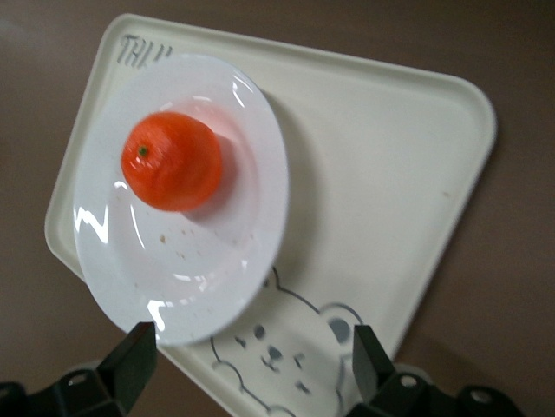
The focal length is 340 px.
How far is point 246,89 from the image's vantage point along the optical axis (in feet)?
0.782

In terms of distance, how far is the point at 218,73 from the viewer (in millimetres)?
251

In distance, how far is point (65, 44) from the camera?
40.6cm

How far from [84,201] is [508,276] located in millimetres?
357

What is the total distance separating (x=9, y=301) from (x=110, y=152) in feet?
0.871

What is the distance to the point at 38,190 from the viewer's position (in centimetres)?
40.8

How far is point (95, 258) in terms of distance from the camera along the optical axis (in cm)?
32.5

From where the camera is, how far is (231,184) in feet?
0.852

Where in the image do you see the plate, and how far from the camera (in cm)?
(252, 148), 24.0 cm

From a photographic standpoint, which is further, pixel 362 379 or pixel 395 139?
pixel 395 139

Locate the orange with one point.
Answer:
[172, 160]

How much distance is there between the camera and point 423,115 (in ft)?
0.684

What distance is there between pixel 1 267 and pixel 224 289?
1.220ft

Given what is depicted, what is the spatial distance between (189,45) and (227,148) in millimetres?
123

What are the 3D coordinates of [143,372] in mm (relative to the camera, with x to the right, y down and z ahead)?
(-56, 66, 136)

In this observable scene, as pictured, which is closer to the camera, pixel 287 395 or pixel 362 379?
pixel 362 379

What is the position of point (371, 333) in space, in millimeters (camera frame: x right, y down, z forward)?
(38, 51, 137)

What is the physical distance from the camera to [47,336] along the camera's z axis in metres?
0.374

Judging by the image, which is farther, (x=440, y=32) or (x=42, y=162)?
(x=42, y=162)
